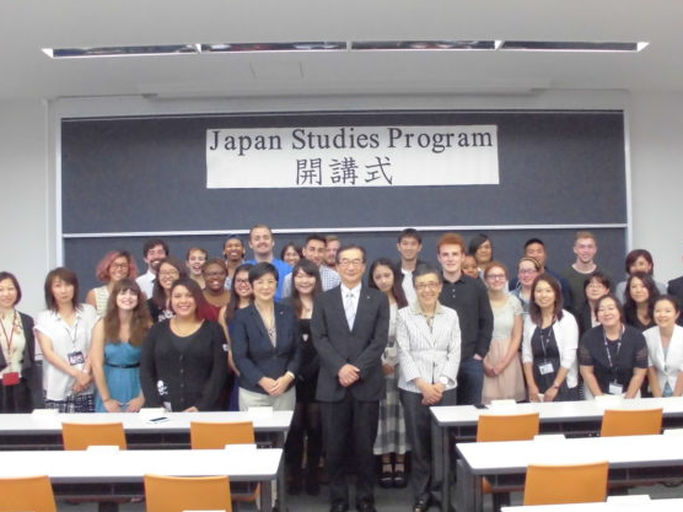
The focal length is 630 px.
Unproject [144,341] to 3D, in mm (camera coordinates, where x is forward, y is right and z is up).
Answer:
(3803, -1175, -513)

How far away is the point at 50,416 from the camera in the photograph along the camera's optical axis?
11.6ft

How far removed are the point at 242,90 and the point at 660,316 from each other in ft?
13.4

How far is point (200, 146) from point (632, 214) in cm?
438

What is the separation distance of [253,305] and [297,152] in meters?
2.77

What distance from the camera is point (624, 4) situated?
4322 millimetres

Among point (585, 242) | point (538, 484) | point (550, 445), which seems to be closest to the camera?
point (538, 484)

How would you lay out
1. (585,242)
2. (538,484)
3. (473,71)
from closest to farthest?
(538,484)
(585,242)
(473,71)

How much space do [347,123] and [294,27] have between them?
1647 mm

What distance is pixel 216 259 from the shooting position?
14.8 ft

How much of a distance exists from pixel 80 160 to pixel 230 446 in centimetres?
449

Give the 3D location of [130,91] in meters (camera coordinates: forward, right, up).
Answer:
(6.19, -2.03, 1.58)

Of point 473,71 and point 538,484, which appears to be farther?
point 473,71

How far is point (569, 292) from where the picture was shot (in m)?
4.73

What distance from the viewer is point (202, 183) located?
629cm

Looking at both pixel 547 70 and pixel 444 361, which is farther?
pixel 547 70

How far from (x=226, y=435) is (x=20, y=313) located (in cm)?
204

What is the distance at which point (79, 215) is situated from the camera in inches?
249

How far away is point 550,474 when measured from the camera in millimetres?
2266

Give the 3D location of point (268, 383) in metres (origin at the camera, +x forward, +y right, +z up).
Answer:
(3.66, -0.42, -0.74)

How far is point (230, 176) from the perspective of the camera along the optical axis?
247 inches

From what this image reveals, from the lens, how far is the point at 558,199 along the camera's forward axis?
633cm

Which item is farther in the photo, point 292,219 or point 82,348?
point 292,219
